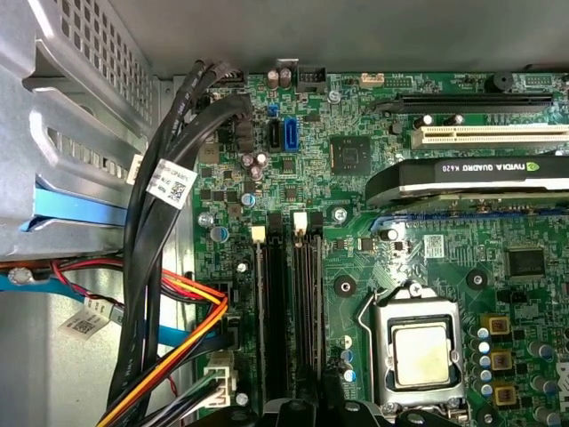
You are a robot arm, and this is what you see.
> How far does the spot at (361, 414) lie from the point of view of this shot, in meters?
0.098 m
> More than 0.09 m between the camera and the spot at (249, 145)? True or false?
true
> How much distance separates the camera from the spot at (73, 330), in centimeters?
13.8 cm
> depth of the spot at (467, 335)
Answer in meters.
0.193 m
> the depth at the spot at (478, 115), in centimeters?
19.9 cm
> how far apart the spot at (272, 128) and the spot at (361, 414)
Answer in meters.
0.138 m
